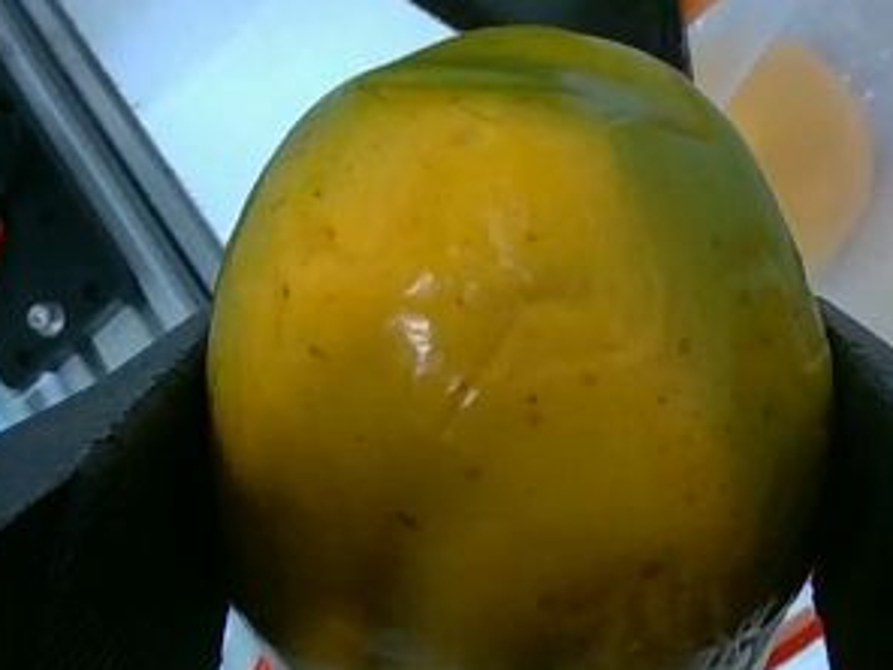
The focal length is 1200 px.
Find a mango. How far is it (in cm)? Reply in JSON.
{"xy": [523, 378], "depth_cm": 9.9}
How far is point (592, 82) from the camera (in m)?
0.111
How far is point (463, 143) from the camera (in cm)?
10.4
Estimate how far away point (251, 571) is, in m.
0.112
